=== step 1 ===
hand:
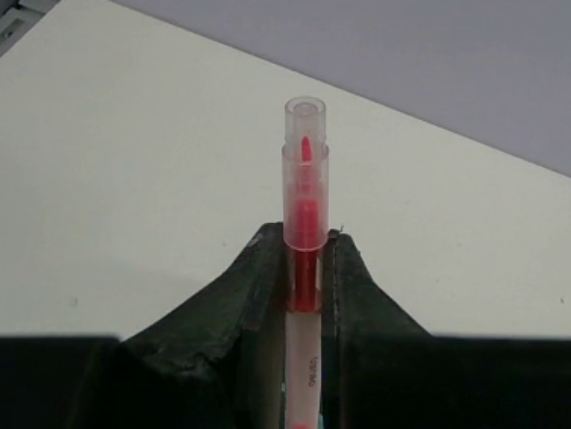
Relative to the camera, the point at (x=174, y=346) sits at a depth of 79 mm.
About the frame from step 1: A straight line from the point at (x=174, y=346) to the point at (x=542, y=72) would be 472 mm long.
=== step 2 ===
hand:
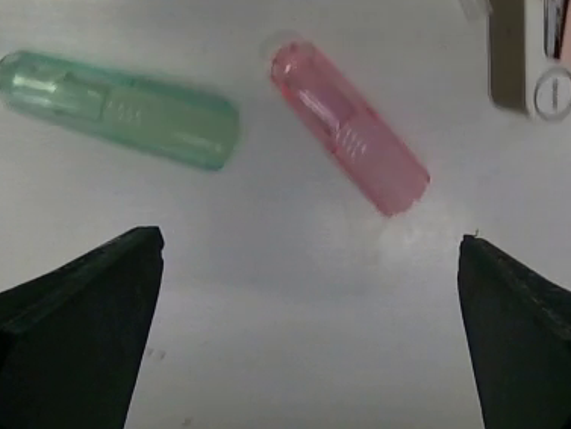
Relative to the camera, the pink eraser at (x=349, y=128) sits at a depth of 235 mm.
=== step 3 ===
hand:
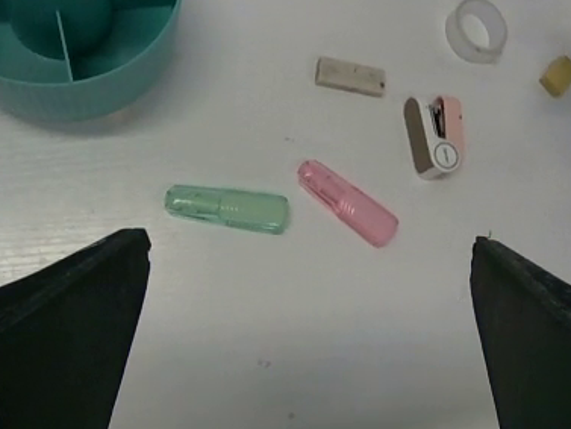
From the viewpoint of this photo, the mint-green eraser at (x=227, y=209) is 416 mm away.
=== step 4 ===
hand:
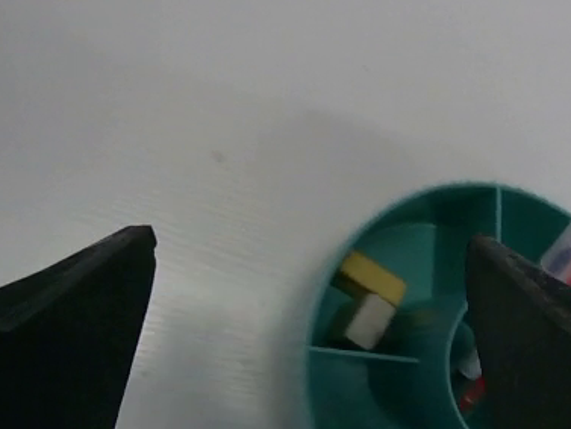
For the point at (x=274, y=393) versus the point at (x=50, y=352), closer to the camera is the point at (x=50, y=352).
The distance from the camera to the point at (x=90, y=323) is 117 mm.
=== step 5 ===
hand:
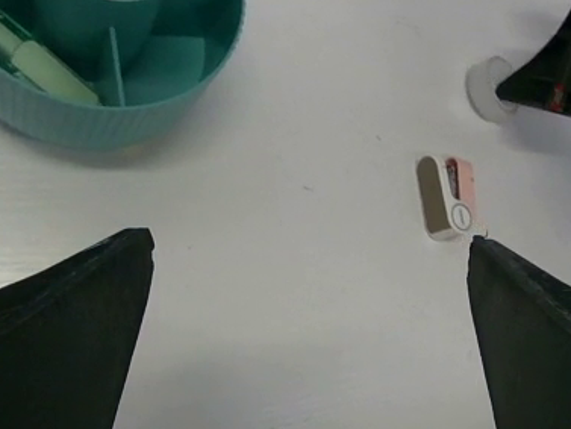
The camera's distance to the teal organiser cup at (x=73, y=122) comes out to 295 mm.
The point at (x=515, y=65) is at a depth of 540 mm.
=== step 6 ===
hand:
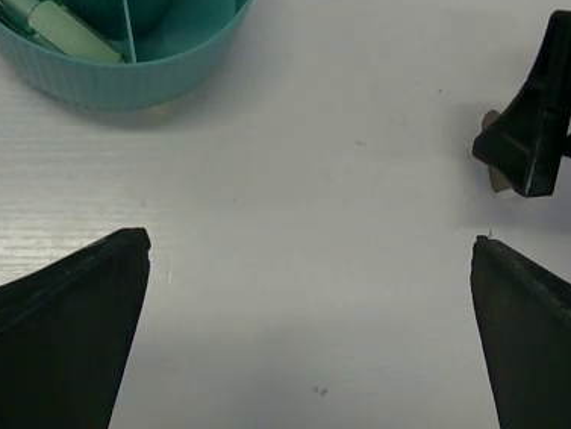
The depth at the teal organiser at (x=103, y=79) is 298 mm.
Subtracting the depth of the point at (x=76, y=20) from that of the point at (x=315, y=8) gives 105 mm.
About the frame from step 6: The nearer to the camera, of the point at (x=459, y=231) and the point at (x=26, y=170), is the point at (x=26, y=170).
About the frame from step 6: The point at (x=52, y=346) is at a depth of 105 mm.
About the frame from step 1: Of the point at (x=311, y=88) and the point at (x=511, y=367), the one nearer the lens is the point at (x=511, y=367).
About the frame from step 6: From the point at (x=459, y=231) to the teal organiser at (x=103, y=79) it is 251 mm.
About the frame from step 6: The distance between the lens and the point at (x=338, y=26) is 407 mm.
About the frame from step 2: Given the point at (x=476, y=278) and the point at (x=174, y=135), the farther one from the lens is the point at (x=174, y=135).
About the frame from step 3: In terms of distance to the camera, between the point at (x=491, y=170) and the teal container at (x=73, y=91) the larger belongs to the point at (x=491, y=170).
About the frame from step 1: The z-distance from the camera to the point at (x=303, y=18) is 502 mm.
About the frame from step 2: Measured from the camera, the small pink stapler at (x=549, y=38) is 225 mm away.
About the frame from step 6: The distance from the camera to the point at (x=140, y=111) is 365 mm.
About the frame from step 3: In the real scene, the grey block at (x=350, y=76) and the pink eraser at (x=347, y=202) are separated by 99 mm, point to point.
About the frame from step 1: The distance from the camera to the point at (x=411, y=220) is 475 mm.
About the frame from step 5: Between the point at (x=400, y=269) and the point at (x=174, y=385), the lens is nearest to the point at (x=174, y=385).
